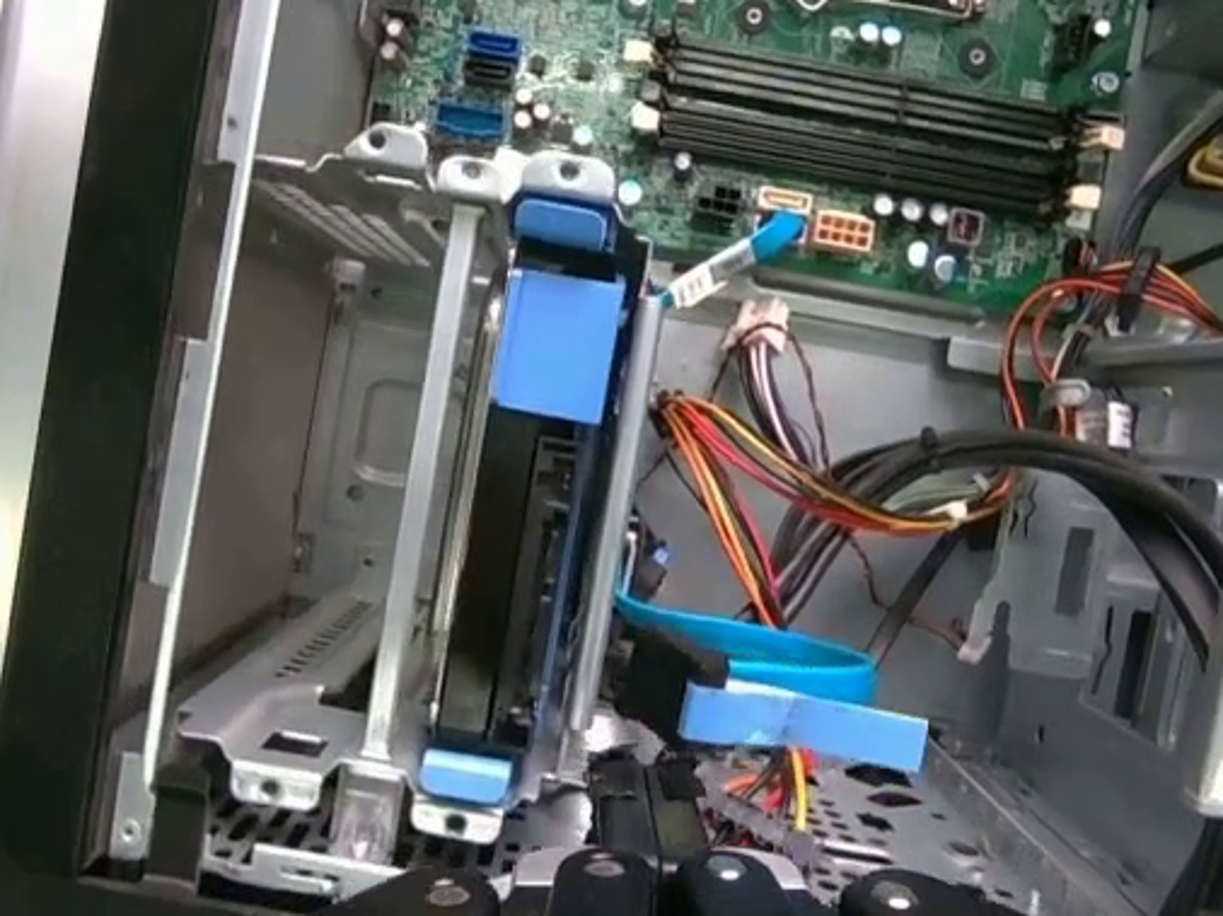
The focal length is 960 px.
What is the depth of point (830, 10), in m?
0.32
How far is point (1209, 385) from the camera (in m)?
0.25
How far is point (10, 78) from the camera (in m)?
0.34
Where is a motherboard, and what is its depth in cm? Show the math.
Location: (873, 39)
Opposite edges: (375, 78), (1125, 78)
Size in the image = 1125 - 375 = 750 px
Real size: about 25.0 cm
Depth = focal length * real size / size in the image = 960 * 25.0 / 750 = 32.0 cm
